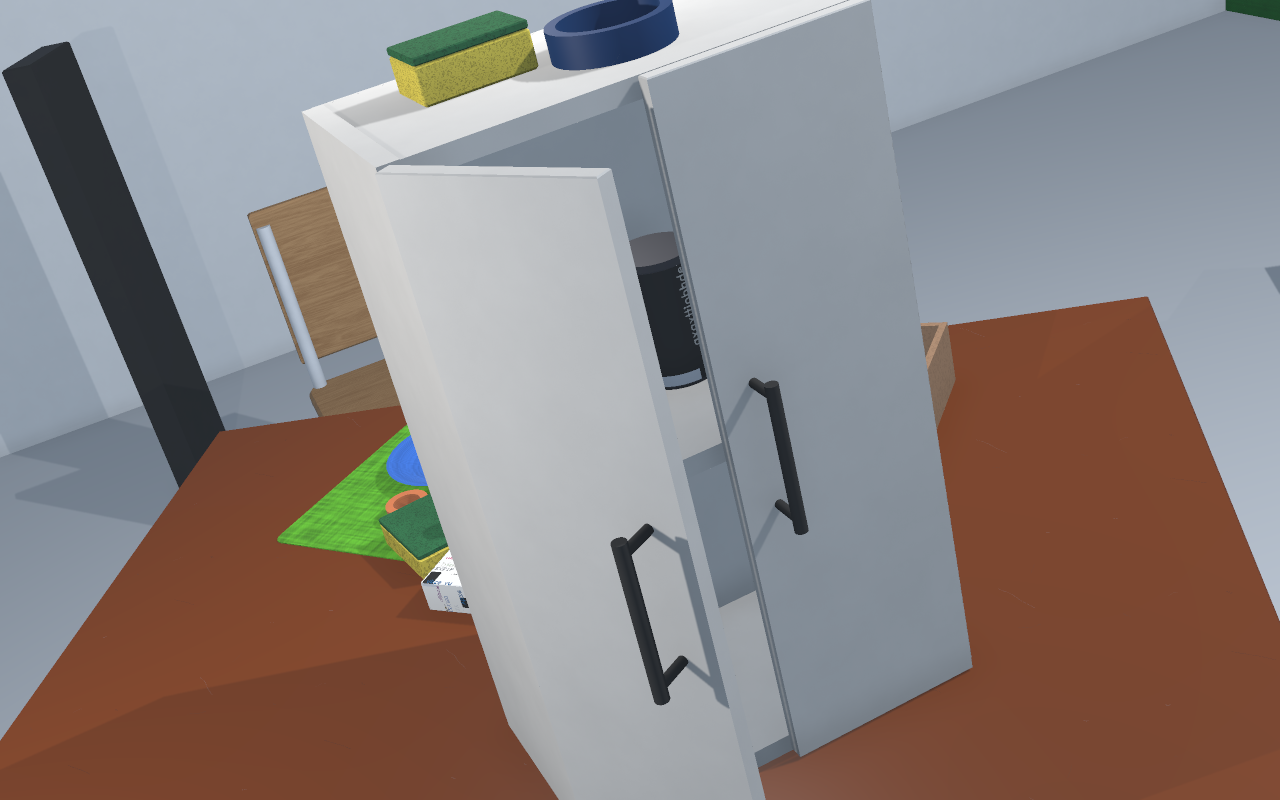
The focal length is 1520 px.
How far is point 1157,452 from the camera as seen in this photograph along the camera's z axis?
5.032 feet

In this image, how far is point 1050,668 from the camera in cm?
128.6

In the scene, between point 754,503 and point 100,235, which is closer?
point 754,503

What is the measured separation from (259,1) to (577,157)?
324.7cm

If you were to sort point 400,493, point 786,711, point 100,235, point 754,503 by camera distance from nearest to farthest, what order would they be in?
point 754,503 < point 786,711 < point 400,493 < point 100,235

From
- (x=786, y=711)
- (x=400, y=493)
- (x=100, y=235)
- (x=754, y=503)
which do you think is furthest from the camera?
(x=100, y=235)

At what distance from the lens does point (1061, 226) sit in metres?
4.125

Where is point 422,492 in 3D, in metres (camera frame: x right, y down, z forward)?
(-0.252, 0.107, 1.761)

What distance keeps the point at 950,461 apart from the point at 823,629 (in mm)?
444

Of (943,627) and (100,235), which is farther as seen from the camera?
(100,235)

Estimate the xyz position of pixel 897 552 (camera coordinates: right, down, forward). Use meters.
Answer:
(0.208, 0.123, 1.224)

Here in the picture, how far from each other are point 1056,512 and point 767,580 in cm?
43.5

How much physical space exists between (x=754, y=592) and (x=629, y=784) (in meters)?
0.360

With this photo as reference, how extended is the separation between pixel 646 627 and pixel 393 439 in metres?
1.032

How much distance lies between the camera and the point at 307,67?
4288mm

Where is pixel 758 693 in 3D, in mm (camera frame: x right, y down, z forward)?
(103, 255, 1317)

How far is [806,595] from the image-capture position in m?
1.198

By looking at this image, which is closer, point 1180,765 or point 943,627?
point 1180,765

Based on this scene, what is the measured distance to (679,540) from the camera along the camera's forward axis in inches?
37.56

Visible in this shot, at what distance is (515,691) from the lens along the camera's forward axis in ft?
4.153

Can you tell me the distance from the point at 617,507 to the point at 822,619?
0.310m

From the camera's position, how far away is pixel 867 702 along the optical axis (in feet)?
4.155

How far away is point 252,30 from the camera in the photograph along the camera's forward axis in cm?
419.7
